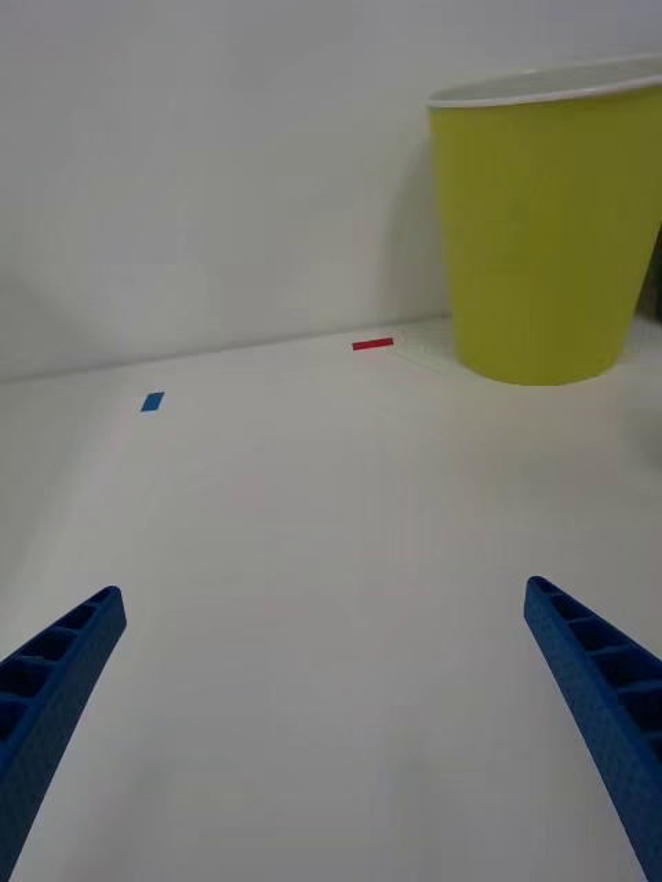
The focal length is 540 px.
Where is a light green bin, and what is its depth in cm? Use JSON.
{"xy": [546, 226], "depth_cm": 39.6}
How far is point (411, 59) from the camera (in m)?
0.486
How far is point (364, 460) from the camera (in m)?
0.435
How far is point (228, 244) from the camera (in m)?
0.580
